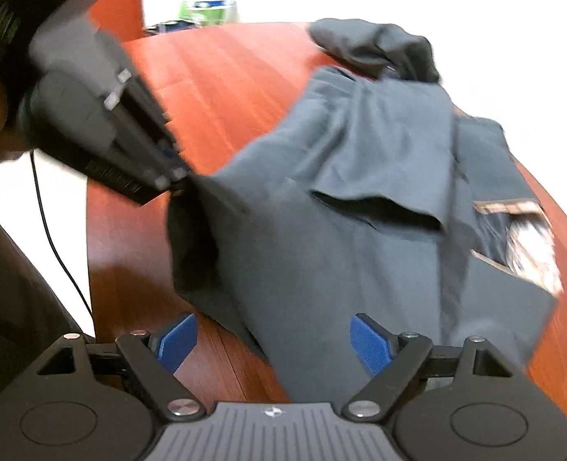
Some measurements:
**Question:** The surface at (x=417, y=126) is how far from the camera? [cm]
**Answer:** about 37.1 cm

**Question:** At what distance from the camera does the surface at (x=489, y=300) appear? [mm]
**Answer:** about 257 mm

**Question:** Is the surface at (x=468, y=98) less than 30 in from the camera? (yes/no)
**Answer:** yes

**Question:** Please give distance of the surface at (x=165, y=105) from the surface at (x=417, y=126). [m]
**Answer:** about 0.386 m

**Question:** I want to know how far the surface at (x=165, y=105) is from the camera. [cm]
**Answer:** about 45.1 cm

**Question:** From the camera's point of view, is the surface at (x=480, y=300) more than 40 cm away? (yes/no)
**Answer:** no

